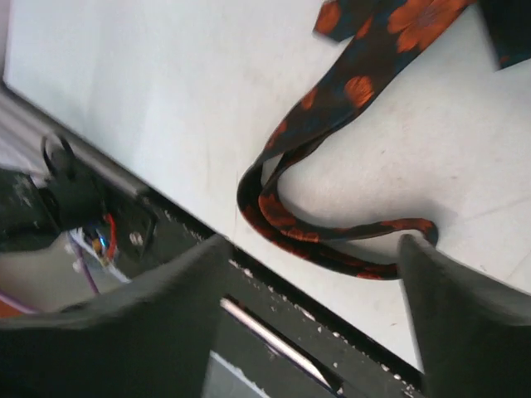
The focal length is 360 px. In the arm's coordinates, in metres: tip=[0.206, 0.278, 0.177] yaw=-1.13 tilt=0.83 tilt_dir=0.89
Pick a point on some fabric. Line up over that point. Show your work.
Fabric: pixel (392, 28)
Where the gripper would land: (402, 192)
Error right in the image ≈ -0.005 m
Error up in the image ≈ 0.125 m
Image right, in the arm's axes = (cos(yaw), sin(yaw)) = (cos(-1.13), sin(-1.13)) = (0.427, -0.904)
Image up, in the arm's axes = (-sin(yaw), cos(yaw)) = (0.904, 0.427)
Move = error right × image right + error up × image up = -0.005 × (0.427, -0.904) + 0.125 × (0.904, 0.427) = (0.111, 0.058) m
New position = tip + move = (0.206, 0.278) + (0.111, 0.058) = (0.317, 0.336) m
Distance to move = √(0.111² + 0.058²) = 0.125 m
Lined up before the move (within 0.02 m)? 0.125 ≥ 0.02, so no
